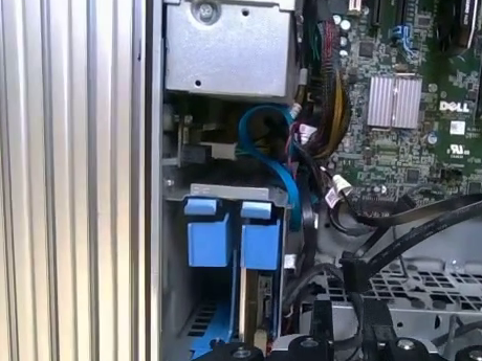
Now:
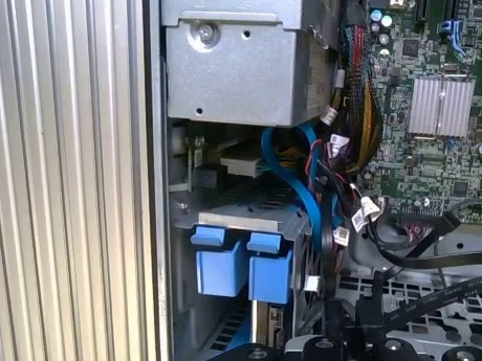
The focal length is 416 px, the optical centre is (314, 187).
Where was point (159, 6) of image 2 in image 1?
out of view
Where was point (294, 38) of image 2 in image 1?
[289, 18]
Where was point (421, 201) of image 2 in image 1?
[379, 188]
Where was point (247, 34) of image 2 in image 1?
[246, 13]
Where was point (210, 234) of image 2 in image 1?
[203, 204]
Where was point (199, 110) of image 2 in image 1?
[198, 82]
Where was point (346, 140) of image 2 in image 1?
[314, 129]
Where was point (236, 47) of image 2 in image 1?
[235, 25]
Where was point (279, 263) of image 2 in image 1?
[270, 229]
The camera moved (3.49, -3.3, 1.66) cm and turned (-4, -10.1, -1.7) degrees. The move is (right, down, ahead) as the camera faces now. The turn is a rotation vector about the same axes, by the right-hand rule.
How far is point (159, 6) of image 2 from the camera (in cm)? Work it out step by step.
Same point in image 1: out of view, so can't triangulate
Depth ≈ 18.7 cm
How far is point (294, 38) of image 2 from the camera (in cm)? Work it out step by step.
Same point in image 1: (289, 18)
Lens distortion: small
With the camera's turn undone = (289, 18) rotated by (4, 10.1, 1.7) degrees = (369, -18)
Parallax in x = 369 - 294 = 75 px
Pixels from centre = 369 - 314 = 55 px
Depth = (focal length · move right - pixels from centre · move ahead) / parallax = (416 · 3.49 - 55 · 1.66) / 75 = (1451.84 - 91.3) / 75 = 1360.54 / 75 = 18.1 cm
